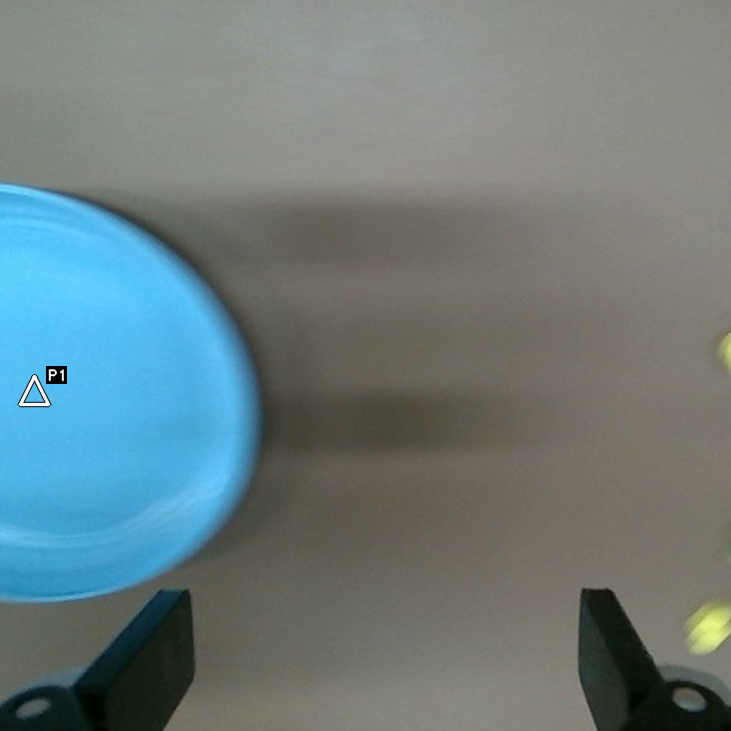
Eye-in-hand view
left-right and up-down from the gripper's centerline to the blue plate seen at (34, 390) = 17.6 cm to the left, then 3.3 cm up
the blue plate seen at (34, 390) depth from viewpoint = 30.7 cm
